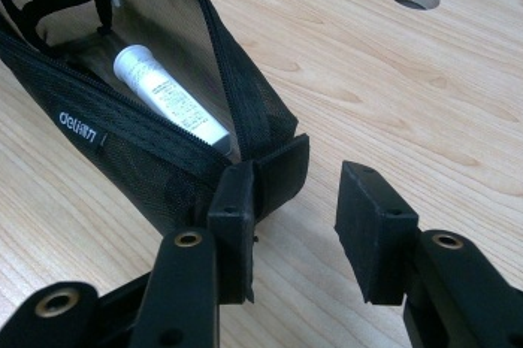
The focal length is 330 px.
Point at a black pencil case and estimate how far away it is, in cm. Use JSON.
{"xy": [57, 36], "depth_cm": 23.3}
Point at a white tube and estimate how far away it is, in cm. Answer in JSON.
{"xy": [139, 70], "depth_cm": 19.1}
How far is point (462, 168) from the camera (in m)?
0.20
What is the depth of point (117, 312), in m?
0.06
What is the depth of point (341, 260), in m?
0.16
